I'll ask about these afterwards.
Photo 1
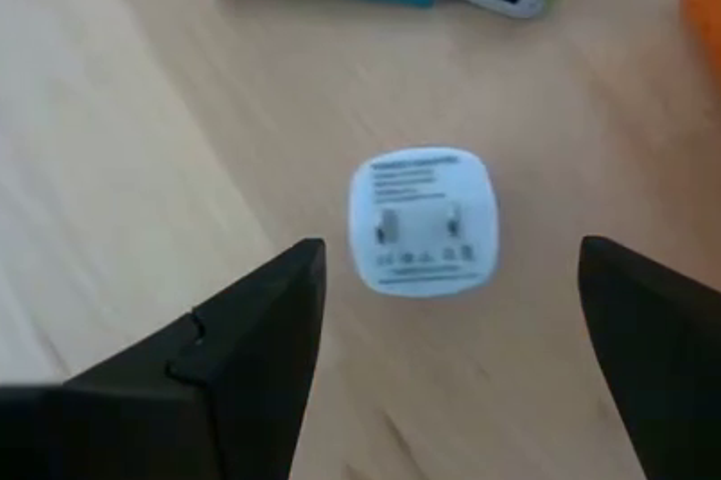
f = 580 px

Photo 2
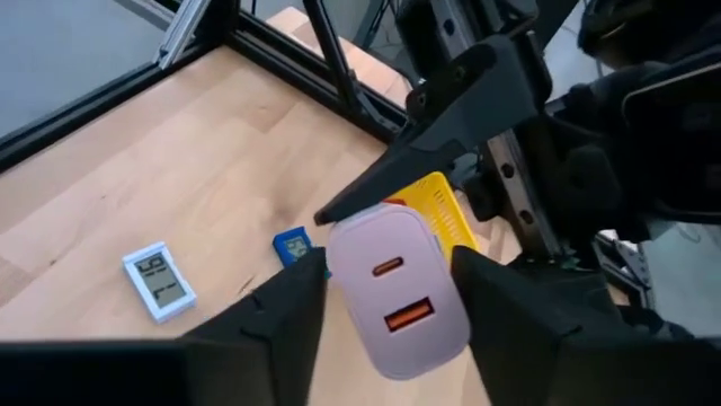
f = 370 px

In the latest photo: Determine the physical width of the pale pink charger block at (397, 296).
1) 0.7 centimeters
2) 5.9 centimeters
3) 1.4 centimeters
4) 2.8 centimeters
4
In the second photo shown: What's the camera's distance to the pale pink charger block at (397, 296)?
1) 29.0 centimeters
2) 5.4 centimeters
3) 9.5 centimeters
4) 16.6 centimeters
3
